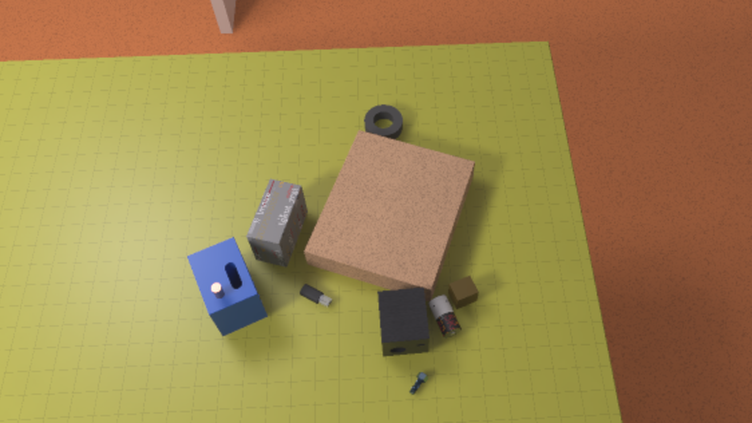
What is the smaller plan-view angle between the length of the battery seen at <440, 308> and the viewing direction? about 17°
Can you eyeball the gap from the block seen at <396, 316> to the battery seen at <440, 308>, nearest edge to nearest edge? about 0.7 centimeters
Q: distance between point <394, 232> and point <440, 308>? about 12.4 centimeters
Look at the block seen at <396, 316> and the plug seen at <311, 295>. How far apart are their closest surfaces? about 6.4 centimeters
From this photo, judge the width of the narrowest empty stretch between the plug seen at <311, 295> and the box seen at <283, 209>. about 4.1 centimeters
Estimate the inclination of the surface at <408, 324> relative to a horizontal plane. about 0°
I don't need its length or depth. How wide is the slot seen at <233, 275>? about 1.4 centimeters
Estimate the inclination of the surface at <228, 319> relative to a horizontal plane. about 90°
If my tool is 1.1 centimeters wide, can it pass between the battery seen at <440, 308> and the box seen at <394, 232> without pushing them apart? no
